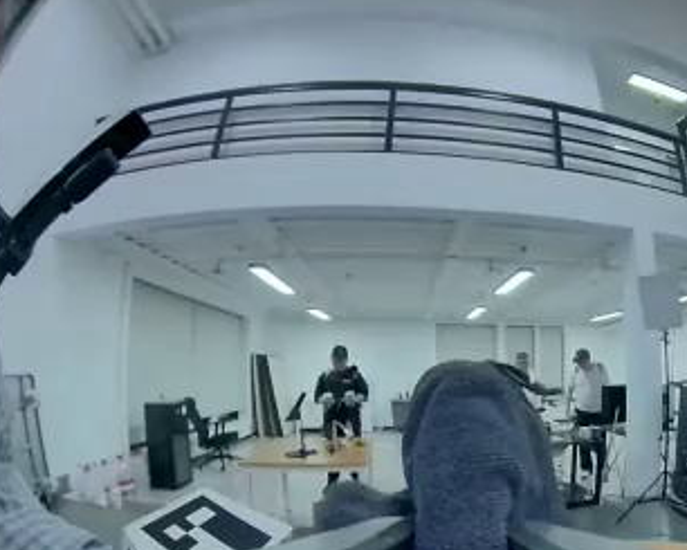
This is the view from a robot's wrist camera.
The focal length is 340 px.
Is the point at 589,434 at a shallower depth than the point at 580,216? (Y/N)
Y

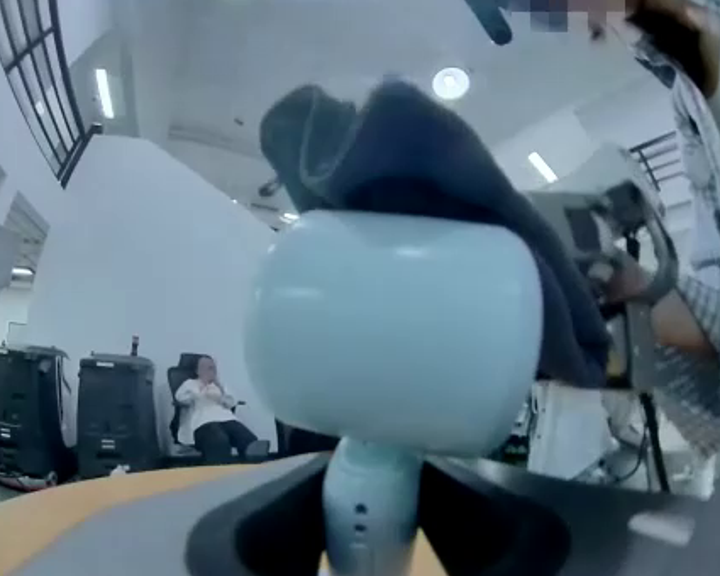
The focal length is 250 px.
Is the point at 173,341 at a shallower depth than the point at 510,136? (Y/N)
Y

